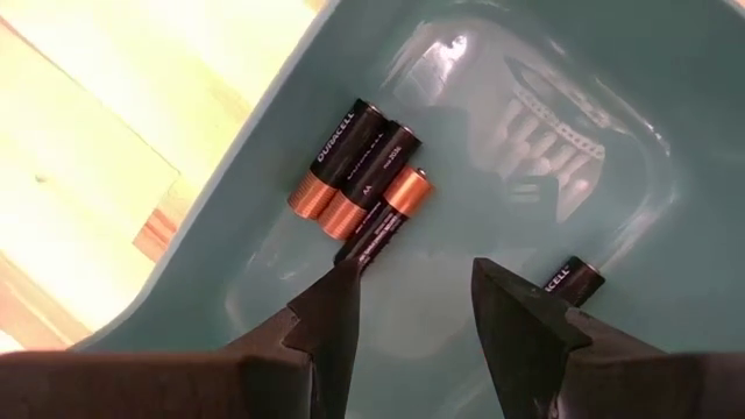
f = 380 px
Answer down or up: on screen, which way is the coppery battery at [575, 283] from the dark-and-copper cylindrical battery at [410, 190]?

down

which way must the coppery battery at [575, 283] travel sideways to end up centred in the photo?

left

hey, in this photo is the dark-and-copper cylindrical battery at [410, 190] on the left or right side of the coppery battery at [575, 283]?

left

